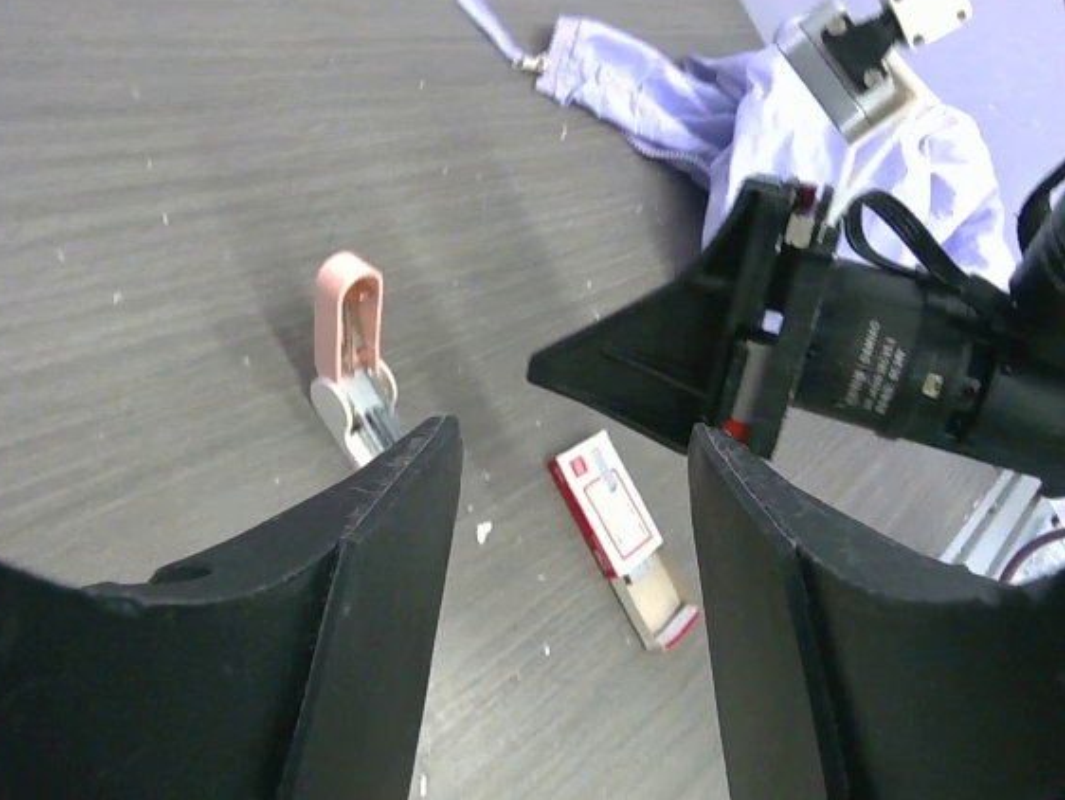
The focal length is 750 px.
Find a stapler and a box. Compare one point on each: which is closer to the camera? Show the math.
Stapler: at (351, 393), depth: about 31.6 cm
Box: at (592, 478), depth: about 38.7 cm
Depths: 31.6 < 38.7
Closer to the camera: stapler
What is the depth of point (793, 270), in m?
0.24
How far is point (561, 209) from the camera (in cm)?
46.6
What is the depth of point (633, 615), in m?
0.38
